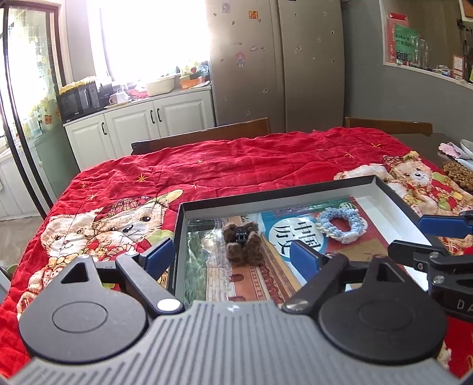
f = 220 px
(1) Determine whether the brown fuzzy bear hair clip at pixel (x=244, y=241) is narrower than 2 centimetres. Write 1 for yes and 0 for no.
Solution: 0
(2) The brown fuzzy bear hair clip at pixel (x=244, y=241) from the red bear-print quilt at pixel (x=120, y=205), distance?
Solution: They're about 26.5 centimetres apart.
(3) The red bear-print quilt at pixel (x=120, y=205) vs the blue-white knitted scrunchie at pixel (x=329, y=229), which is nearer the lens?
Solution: The blue-white knitted scrunchie is the nearer one.
